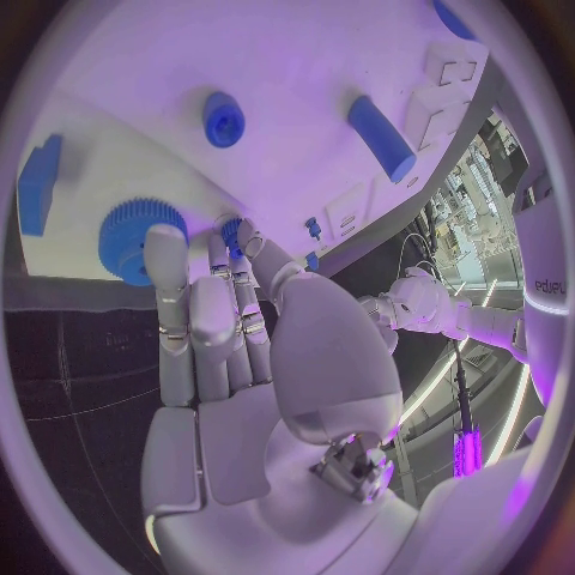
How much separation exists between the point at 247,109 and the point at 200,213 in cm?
6.7

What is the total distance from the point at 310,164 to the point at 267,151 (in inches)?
1.39

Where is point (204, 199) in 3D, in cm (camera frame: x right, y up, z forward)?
(-4.9, 4.4, 8.9)

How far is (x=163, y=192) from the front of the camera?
6.8 cm

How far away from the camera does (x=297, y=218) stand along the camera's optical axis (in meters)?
0.16

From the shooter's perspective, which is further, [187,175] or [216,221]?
[216,221]

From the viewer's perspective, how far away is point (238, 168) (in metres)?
0.07

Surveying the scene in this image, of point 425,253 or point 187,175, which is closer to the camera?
point 187,175

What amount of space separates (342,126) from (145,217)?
0.370 feet

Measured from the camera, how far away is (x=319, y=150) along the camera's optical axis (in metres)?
0.08

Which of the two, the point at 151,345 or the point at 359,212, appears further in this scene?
the point at 151,345

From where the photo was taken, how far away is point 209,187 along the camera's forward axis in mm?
84

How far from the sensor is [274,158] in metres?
0.08

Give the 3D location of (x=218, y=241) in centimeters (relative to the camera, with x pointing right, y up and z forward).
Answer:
(-4.9, 2.9, 11.8)

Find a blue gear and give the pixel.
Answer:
(134,235)

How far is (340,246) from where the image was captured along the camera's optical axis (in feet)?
1.10

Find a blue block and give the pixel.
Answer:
(38, 182)

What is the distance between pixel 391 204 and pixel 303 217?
0.19 m

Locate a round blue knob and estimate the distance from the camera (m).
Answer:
[223,117], 0.036 m

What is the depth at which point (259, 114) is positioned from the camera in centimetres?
5.1
